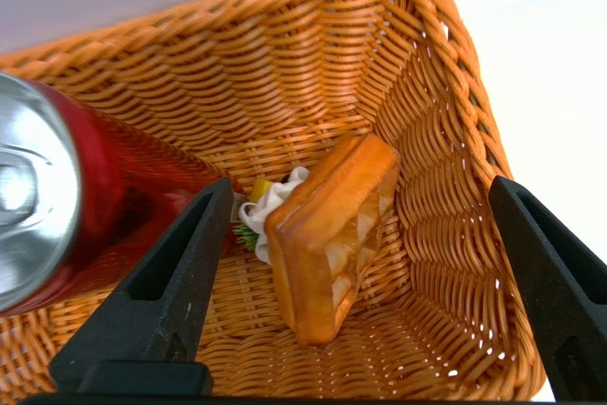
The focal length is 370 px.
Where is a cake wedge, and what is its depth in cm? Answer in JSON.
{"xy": [331, 236], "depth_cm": 16.7}
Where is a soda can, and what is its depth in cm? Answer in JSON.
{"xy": [27, 185], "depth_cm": 8.2}
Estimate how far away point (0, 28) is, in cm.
15.0
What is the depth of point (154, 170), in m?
0.124
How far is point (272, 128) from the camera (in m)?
0.222
